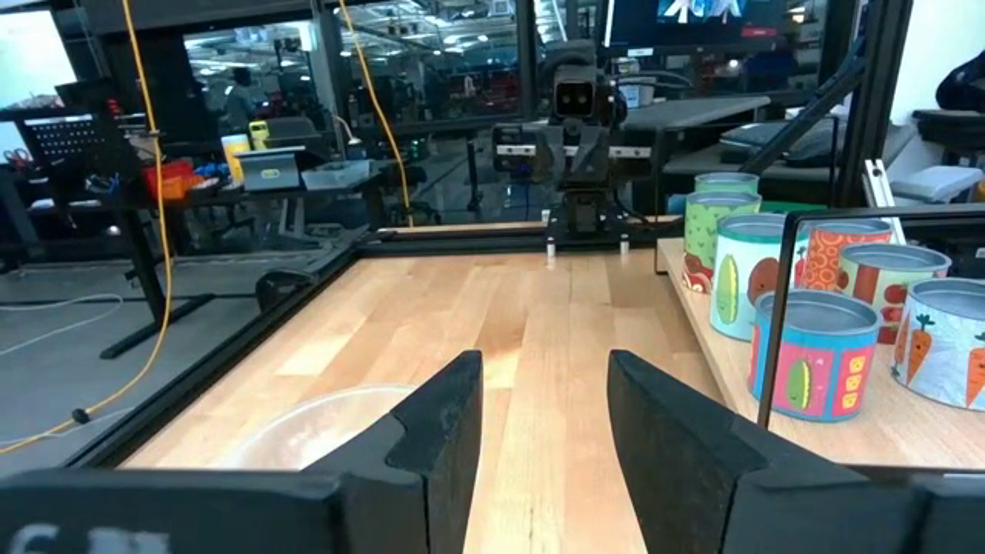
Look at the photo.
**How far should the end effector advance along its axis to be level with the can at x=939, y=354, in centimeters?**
16.1 cm.

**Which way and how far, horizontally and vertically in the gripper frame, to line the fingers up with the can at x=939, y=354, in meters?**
Right: 0.248 m, down: 0.083 m.

